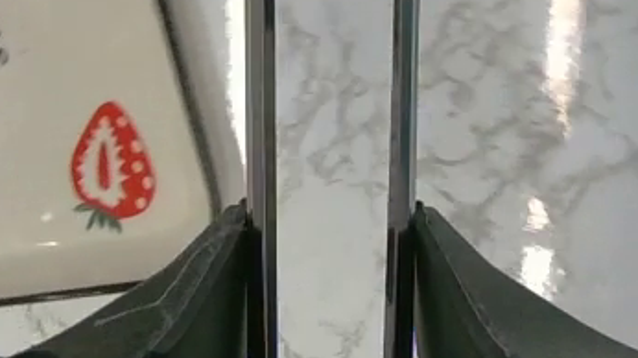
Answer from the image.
Q1. how much further forward from the gripper tips to the strawberry-print tray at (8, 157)
(a) 29.9 centimetres
(b) 14.6 centimetres
A1. (b)

Q2. side-to-side offset of the strawberry-print tray from fingertips
(a) 16.7 centimetres left
(b) 16.7 centimetres right
A2. (a)

